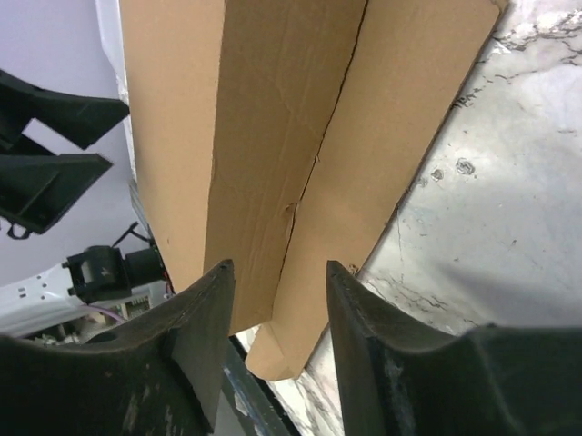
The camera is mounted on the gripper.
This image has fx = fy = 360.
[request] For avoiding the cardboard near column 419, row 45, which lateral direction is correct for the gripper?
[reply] left
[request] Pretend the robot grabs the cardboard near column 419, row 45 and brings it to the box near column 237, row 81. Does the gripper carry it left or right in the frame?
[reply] left
